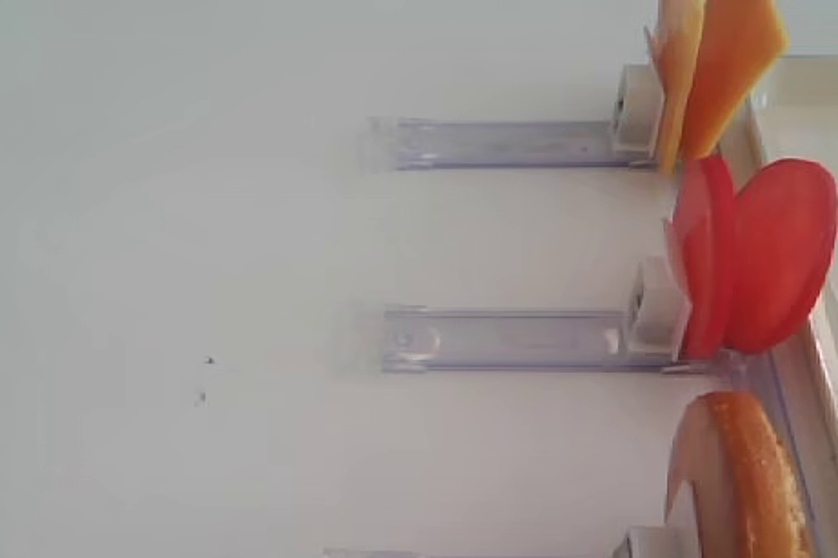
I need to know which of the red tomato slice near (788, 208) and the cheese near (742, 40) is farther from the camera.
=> the cheese
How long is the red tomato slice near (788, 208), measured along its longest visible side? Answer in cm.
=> ~7 cm
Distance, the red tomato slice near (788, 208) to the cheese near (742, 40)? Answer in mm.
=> ~106 mm
